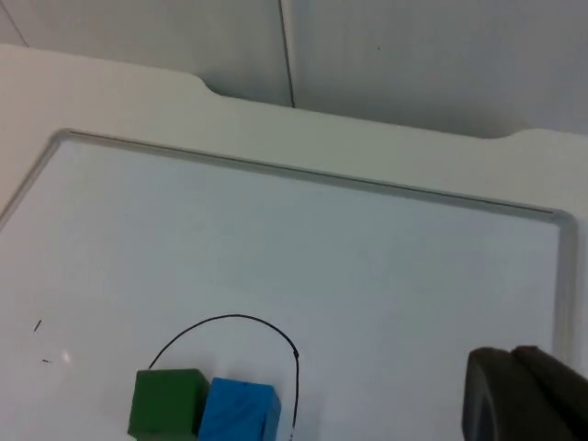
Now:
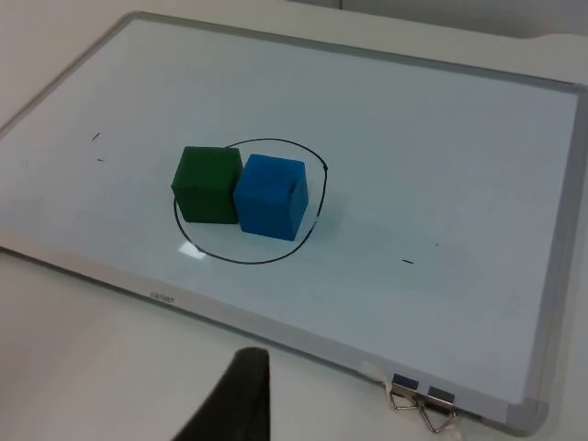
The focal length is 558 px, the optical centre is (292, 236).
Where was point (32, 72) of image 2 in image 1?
out of view
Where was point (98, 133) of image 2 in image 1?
[40, 319]
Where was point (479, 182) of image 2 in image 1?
[463, 362]
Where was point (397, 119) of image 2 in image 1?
[367, 276]
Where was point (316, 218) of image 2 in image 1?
[292, 430]
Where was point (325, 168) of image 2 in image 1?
[296, 355]
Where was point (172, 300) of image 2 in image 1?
out of view
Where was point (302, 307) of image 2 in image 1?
out of view
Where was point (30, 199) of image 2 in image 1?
out of view
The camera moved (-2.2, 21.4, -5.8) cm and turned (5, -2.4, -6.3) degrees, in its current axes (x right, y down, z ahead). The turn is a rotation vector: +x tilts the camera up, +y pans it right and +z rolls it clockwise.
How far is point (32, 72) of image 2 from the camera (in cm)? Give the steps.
Match in image 1: out of view, so can't triangulate
Depth by eye: about 69.7 cm
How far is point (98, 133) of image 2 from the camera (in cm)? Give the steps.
Match in image 1: (40, 319)
Lens distortion: small
Corrected for the turn = (40, 319) rotated by (-5, 2.4, 6.3) degrees = (54, 340)
Shift in y = 340 - 133 = 207 px
Pixels from centre = 340 - 236 = 104 px
Depth = (focal length * move down - pixels from centre * move ahead) / shift = (558 * 21.4 - 104 * (-5.8)) / 207 = (11941.2 - (-603.2)) / 207 = 12544.4 / 207 = 60.6 cm
